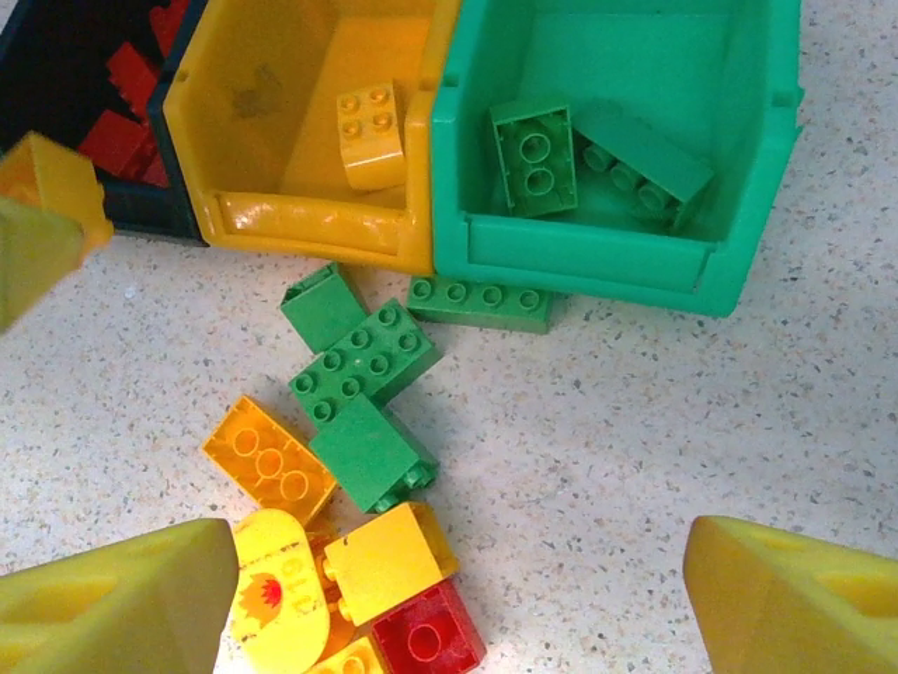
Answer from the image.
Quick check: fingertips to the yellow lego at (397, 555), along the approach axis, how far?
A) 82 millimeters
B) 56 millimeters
A)

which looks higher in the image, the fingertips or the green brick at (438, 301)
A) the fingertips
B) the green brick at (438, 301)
B)

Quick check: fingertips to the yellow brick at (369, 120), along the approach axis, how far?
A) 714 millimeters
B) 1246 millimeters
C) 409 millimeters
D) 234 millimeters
D)

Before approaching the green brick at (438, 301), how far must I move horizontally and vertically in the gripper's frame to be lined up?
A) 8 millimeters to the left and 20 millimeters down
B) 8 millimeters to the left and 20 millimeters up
A)

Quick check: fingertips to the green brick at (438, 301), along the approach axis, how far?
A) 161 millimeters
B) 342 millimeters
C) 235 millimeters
A)

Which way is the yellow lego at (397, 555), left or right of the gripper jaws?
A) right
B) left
B)

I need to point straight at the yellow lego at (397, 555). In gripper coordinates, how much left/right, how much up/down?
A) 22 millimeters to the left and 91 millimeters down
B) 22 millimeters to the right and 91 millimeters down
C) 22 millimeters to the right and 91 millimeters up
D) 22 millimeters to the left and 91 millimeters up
A)

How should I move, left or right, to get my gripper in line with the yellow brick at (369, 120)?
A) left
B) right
A)

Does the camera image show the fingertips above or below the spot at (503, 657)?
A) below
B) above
B)

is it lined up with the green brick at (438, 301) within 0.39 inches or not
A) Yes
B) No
B)

